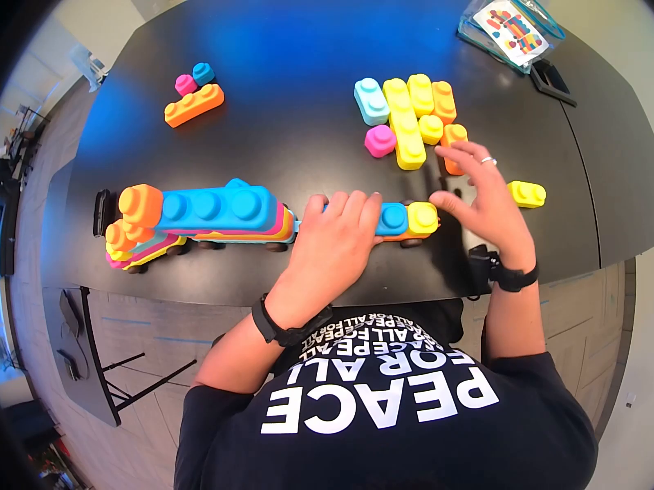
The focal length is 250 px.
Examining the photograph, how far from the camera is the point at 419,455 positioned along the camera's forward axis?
13.5 cm

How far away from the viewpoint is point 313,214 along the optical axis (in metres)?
0.303

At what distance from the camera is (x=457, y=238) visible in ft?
1.277

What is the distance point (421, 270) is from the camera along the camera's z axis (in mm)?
385

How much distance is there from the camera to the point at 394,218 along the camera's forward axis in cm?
31.9

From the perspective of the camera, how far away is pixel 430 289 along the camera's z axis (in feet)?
1.266

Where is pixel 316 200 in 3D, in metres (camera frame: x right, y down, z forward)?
(-0.014, -0.057, 0.315)

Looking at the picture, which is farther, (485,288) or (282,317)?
(485,288)

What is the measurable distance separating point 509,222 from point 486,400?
0.210 metres

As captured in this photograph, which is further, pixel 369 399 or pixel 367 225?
pixel 367 225

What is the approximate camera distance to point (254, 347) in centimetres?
29.0

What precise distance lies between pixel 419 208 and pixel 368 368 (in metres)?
0.210

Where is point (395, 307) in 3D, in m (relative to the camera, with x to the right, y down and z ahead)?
(0.131, 0.121, 0.459)

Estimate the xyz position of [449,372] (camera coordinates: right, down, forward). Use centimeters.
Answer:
(12.5, 13.4, 21.5)

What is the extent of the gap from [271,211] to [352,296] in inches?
7.86

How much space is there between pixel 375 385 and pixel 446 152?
0.997 ft

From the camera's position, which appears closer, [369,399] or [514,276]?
[369,399]

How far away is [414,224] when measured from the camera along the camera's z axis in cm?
32.3

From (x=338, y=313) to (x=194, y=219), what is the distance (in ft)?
0.829

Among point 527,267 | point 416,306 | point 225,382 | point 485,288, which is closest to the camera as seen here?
point 527,267

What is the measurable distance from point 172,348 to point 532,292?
4.833 feet

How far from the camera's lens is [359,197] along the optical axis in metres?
0.300

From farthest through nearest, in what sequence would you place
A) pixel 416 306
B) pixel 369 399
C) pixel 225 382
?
pixel 416 306 > pixel 225 382 > pixel 369 399
